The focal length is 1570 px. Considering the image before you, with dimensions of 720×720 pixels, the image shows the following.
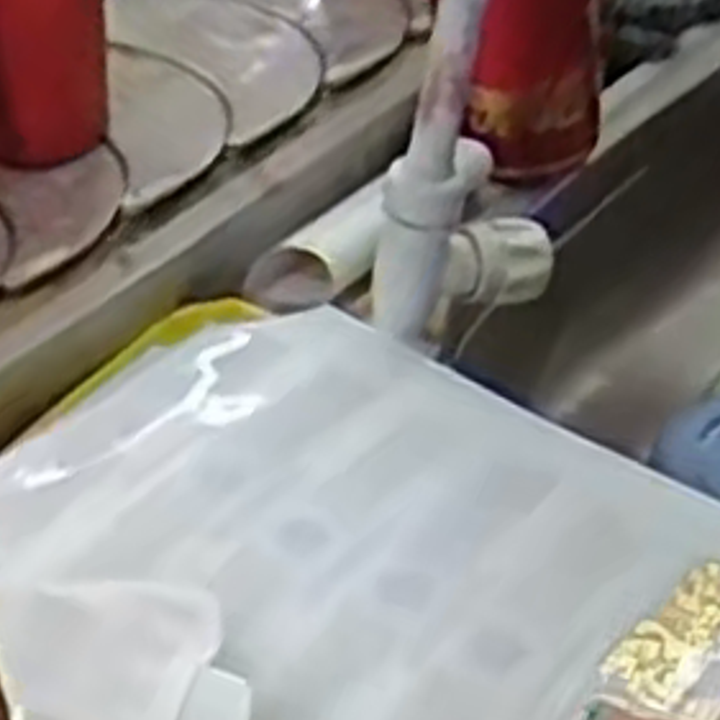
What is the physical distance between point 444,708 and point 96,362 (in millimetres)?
243

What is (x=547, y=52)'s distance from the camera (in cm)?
79.3

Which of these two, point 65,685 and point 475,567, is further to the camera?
point 475,567

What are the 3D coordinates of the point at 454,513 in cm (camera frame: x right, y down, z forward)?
(3.9, 6.3, 64.6)

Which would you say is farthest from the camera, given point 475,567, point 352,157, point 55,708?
point 352,157

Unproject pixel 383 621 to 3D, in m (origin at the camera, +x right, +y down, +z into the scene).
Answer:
(0.009, 0.102, 0.608)

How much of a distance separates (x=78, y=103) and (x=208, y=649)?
14.59 inches

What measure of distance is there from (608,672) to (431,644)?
68mm

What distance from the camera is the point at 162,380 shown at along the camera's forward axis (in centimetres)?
71.0

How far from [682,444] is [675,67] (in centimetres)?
30.6

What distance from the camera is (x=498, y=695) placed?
0.58 meters

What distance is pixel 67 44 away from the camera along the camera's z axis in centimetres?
80.9

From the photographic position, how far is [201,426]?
68.8 centimetres

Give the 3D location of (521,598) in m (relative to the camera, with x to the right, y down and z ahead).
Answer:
(0.063, 0.094, 0.615)

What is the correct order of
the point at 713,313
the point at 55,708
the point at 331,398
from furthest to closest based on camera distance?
1. the point at 713,313
2. the point at 331,398
3. the point at 55,708

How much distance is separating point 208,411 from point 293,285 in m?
0.10

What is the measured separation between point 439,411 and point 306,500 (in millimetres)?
75

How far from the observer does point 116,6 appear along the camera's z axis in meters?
0.91

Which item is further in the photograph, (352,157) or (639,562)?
(352,157)

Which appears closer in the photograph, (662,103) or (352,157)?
(352,157)

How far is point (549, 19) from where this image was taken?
2.629 ft

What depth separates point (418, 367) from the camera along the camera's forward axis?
0.71m

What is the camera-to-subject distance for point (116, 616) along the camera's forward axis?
0.57m
